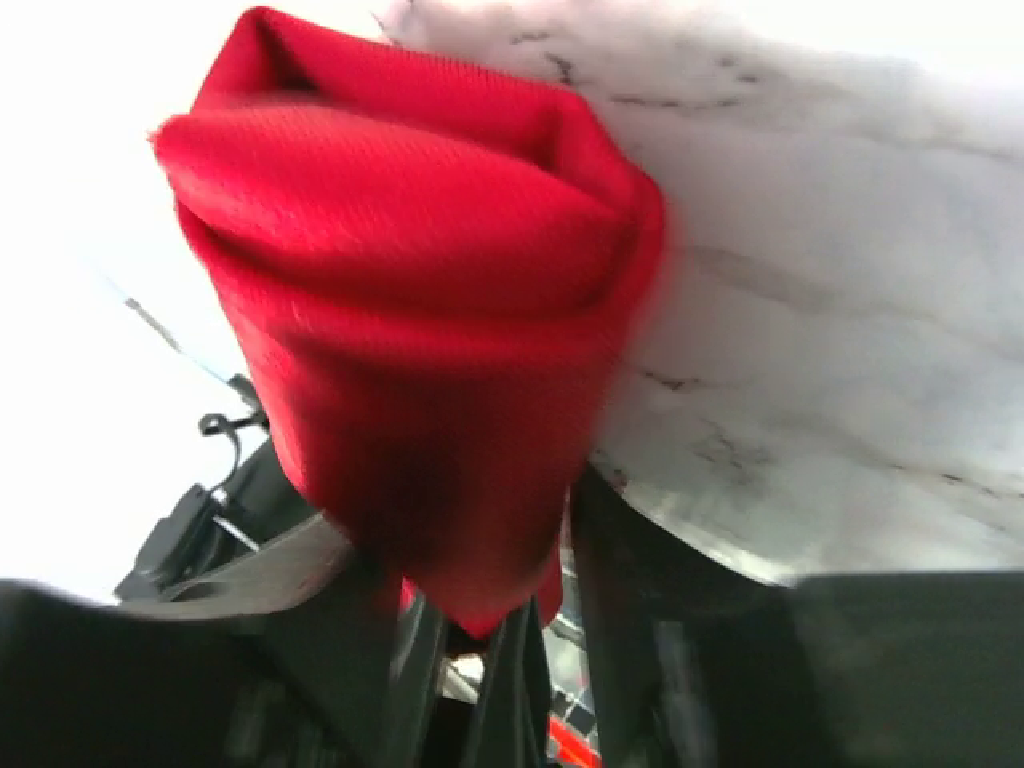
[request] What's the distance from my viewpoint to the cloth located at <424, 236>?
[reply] 5.9 centimeters.
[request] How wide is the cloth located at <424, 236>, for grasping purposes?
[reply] 4.7 centimeters.
